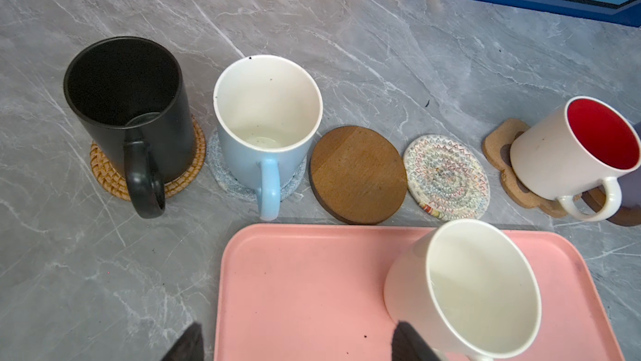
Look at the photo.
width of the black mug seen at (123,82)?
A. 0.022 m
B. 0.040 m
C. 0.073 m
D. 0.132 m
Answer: C
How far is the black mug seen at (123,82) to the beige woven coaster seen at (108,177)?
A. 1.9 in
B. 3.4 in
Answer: B
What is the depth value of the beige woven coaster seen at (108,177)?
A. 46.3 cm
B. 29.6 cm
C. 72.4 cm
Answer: B
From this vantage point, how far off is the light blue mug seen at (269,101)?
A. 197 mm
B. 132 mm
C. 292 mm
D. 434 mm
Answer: C
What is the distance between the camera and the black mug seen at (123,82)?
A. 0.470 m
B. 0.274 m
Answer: B
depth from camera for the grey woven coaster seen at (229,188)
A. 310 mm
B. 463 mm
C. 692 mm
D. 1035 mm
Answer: A
